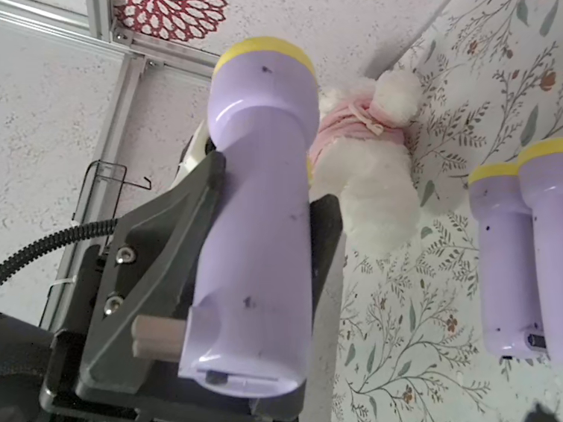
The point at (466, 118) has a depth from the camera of 18.9 in.
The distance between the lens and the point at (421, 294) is 19.9 in.
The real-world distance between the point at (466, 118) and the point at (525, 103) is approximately 3.3 in.
